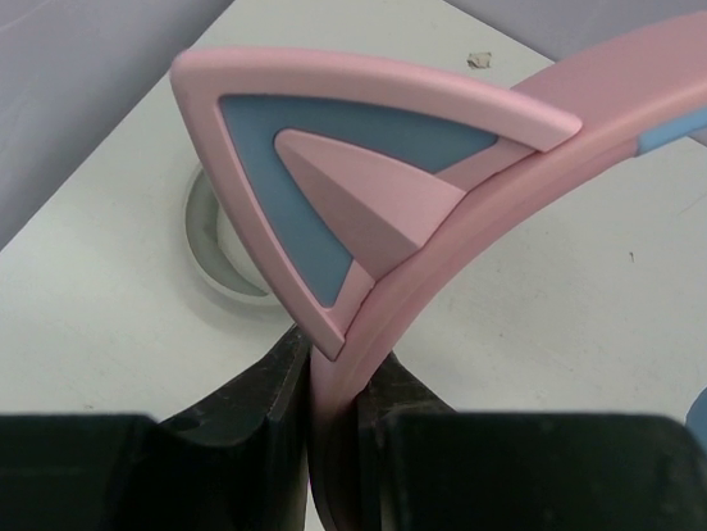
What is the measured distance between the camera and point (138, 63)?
52.3cm

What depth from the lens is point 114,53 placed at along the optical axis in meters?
0.491

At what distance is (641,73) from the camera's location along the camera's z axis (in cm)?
6.9

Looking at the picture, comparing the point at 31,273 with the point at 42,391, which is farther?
the point at 31,273

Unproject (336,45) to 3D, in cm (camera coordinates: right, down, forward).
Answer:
(-1.9, -24.1, 55.5)

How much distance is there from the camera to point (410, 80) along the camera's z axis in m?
0.066

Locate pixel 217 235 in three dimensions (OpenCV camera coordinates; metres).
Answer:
(-0.123, -0.027, 0.454)

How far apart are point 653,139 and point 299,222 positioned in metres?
0.050

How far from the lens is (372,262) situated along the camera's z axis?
0.080 metres

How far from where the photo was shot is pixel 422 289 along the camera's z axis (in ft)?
0.256

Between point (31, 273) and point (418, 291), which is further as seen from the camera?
point (31, 273)

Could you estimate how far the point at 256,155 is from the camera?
72 mm

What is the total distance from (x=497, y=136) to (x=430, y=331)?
40.3 cm

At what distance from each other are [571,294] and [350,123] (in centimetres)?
46.7

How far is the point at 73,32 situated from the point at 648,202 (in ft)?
1.883

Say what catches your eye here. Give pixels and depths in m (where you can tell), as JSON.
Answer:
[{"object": "pointed cat ear", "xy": [341, 169], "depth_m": 0.072}, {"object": "grey-white round ring", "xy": [213, 240]}]

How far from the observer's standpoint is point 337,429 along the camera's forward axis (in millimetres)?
92

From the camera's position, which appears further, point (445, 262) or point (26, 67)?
point (26, 67)
